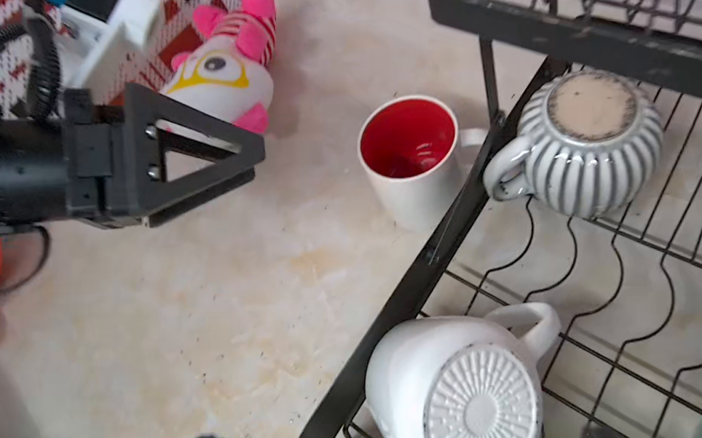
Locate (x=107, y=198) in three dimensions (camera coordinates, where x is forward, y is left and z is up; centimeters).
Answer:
(27.0, 12.6, 1.1)

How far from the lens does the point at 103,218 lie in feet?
0.914

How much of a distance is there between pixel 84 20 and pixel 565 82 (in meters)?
0.317

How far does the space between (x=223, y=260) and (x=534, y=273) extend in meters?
0.298

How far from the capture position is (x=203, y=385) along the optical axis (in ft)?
1.455

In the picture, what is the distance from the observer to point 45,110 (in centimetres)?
27.9

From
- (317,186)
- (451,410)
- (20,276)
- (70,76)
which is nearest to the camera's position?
(451,410)

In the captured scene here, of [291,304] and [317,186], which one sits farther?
[317,186]

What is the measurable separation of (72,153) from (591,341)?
0.341m

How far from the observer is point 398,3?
0.609m

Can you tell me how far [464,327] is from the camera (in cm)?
27.6

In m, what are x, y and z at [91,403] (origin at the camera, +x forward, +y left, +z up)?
(0.473, 0.231, -0.154)

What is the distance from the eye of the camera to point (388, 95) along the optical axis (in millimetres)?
538

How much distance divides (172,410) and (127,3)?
1.007 feet

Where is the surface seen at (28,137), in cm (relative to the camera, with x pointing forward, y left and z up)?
(28.0, 17.2, 4.2)

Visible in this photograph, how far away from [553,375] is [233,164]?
25.3 cm

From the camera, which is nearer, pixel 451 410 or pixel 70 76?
pixel 451 410

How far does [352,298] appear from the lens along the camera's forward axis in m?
0.435

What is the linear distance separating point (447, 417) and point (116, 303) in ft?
1.263

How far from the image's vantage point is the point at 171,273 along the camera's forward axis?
51.7cm

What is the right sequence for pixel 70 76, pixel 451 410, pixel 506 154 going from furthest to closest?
1. pixel 506 154
2. pixel 70 76
3. pixel 451 410

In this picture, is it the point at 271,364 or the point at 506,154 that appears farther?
the point at 271,364

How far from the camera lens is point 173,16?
2.317ft
